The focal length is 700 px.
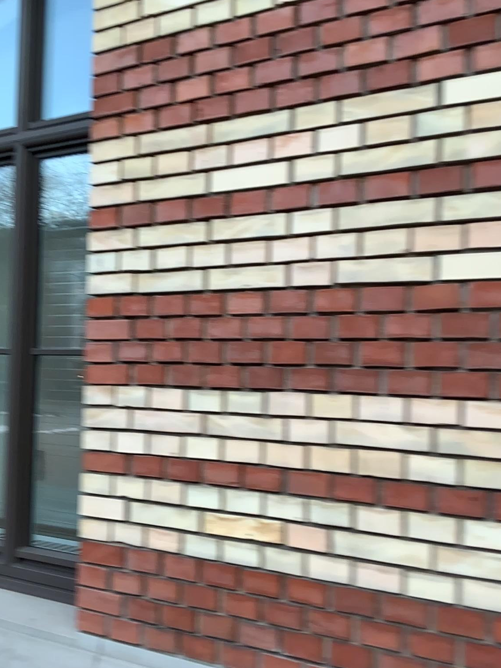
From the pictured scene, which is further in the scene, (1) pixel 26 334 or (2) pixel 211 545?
(1) pixel 26 334

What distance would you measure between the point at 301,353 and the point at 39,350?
4.21 feet

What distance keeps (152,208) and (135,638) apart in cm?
128

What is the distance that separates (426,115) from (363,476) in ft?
2.98

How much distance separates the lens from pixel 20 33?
2.89m

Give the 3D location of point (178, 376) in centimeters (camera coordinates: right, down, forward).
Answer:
(-21, 13, 204)

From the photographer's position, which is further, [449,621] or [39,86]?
[39,86]

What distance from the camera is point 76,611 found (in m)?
2.18

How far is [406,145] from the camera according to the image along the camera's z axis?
1773mm

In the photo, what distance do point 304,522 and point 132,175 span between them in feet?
3.82

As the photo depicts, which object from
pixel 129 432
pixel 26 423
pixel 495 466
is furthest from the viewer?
pixel 26 423

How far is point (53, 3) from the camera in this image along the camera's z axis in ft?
9.35

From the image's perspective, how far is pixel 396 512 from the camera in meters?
1.73

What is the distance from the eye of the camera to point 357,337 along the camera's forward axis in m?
1.80

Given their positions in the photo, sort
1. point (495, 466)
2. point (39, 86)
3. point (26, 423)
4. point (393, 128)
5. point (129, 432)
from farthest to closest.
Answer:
1. point (39, 86)
2. point (26, 423)
3. point (129, 432)
4. point (393, 128)
5. point (495, 466)

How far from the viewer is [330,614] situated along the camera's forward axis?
5.86 ft

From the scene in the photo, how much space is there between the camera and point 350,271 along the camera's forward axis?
1816 millimetres

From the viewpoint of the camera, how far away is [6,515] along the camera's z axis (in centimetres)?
262

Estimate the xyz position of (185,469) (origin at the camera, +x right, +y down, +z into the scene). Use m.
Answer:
(-0.19, 0.39, 2.01)

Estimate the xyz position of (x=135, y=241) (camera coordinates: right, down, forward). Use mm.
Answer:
(-352, -283, 2140)

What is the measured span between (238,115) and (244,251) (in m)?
0.39

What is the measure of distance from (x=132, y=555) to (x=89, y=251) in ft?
3.11

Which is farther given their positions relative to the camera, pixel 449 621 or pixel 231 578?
pixel 231 578
